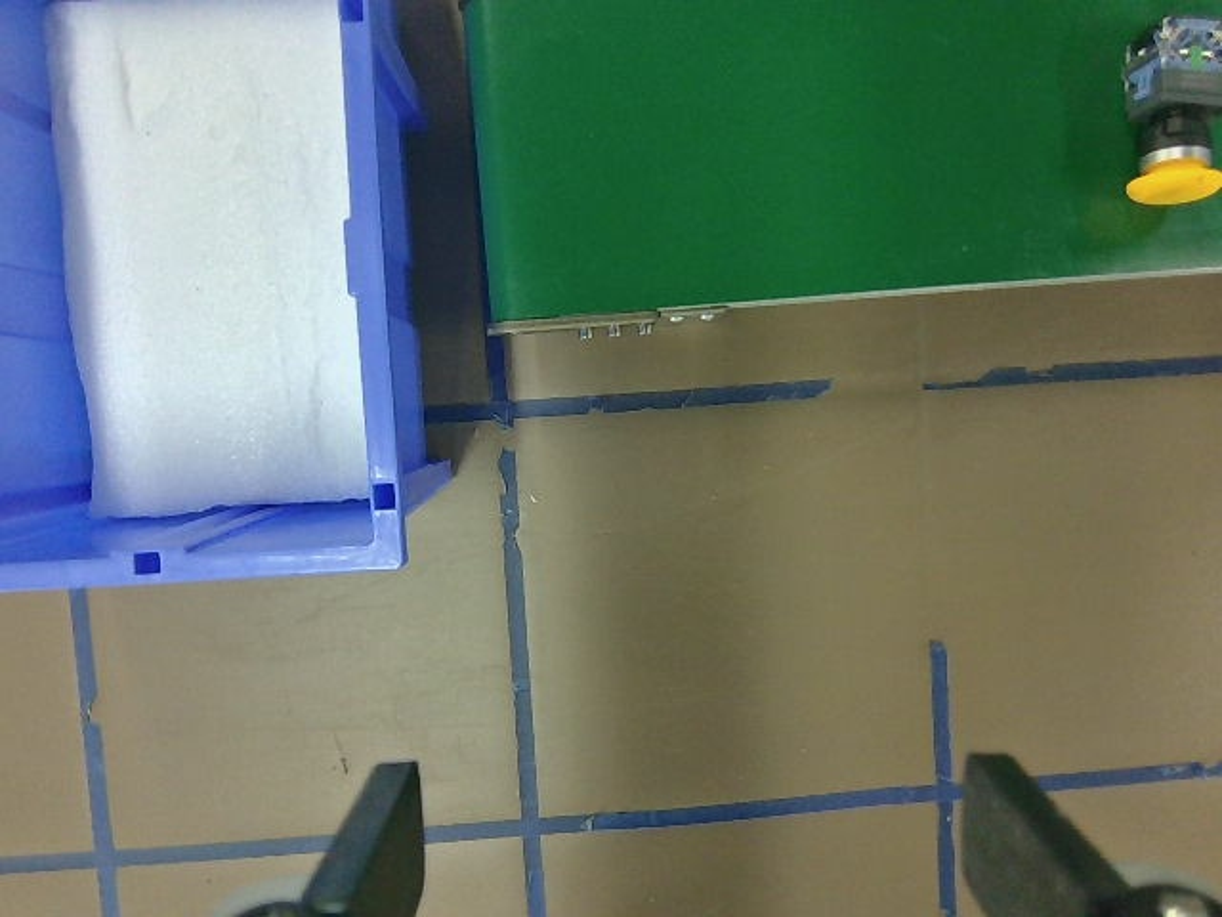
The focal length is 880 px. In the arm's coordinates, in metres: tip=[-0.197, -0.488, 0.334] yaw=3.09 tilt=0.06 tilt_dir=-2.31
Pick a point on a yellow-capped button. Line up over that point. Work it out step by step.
Yellow-capped button: at (1177, 180)
Going straight down, the gripper lands at: (616, 528)
Error right in the picture ≈ 0.256 m
Error up in the picture ≈ 0.170 m
Picture right, in the arm's axes = (cos(yaw), sin(yaw)) = (cos(3.09), sin(3.09)) = (-0.999, 0.052)
Picture up, in the arm's axes = (-sin(yaw), cos(yaw)) = (-0.052, -0.999)
Move = error right * picture right + error up * picture up = 0.256 * (-0.999, 0.052) + 0.170 * (-0.052, -0.999) = (-0.265, -0.157) m
Goal = tip + move = (-0.197, -0.488) + (-0.265, -0.157) = (-0.462, -0.645) m
Distance to move = sqrt((-0.265)^2 + (-0.157)^2) = 0.308 m
Already lined up (within 0.02 m)? 0.308 >= 0.02, so no
